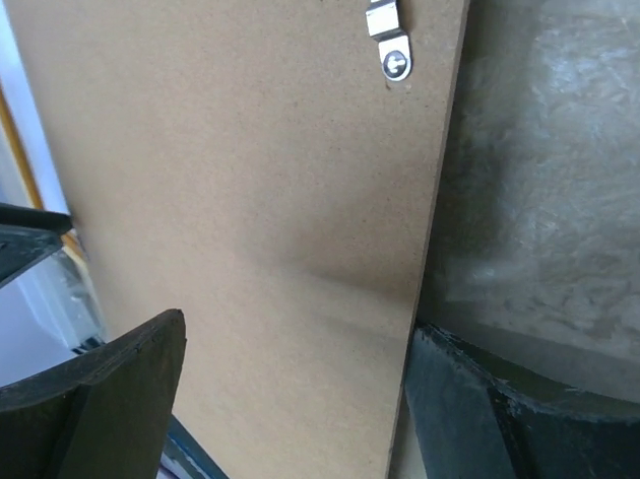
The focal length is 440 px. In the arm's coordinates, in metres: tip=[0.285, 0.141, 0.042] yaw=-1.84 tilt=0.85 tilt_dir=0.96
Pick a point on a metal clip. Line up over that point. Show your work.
Metal clip: pixel (383, 16)
Spot straight below the gripper: (323, 297)
Gap right in the picture ≈ 0.014 m
Gap up in the picture ≈ 0.091 m
Picture right, in the arm's axes = (cos(yaw), sin(yaw)) = (cos(-1.84), sin(-1.84)) = (-0.266, -0.964)
Picture up, in the arm's axes = (-sin(yaw), cos(yaw)) = (0.964, -0.266)
Move = gap right * picture right + gap up * picture up = 0.014 * (-0.266, -0.964) + 0.091 * (0.964, -0.266) = (0.084, -0.038) m
Goal = tip + move = (0.285, 0.141) + (0.084, -0.038) = (0.369, 0.103) m
Distance to move = sqrt(0.084^2 + (-0.038)^2) = 0.092 m
Lined up already (within 0.02 m)? 0.092 >= 0.02, so no
